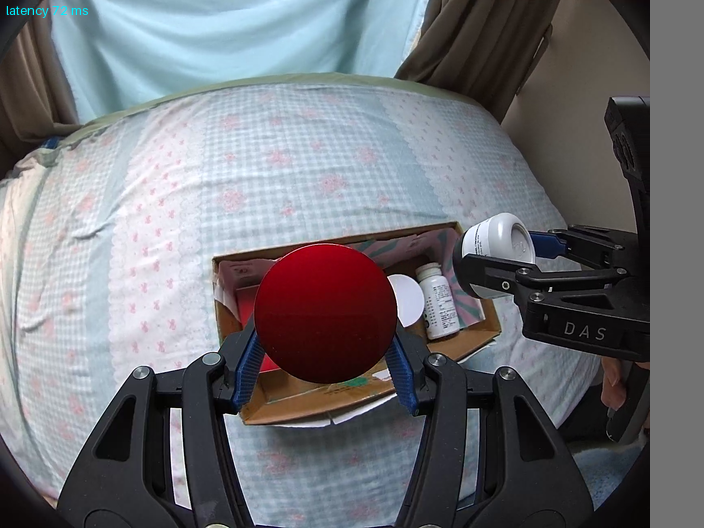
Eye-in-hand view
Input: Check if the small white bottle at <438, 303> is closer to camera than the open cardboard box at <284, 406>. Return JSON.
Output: {"estimate": false}
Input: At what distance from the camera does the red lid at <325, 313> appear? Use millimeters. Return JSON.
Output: {"estimate_mm": 87}
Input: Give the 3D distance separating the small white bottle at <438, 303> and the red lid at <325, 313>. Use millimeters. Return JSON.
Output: {"estimate_mm": 280}
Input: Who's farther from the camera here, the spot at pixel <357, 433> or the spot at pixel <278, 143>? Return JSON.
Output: {"estimate": "spot at pixel <278, 143>"}
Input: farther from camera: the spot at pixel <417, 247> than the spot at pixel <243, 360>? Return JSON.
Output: {"estimate": true}
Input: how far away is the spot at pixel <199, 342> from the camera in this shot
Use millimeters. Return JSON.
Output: {"estimate_mm": 287}
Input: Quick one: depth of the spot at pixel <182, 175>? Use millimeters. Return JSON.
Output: {"estimate_mm": 390}
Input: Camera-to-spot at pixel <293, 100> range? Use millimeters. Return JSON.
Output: {"estimate_mm": 504}
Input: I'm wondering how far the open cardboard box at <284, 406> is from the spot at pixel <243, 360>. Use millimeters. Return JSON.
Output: {"estimate_mm": 193}
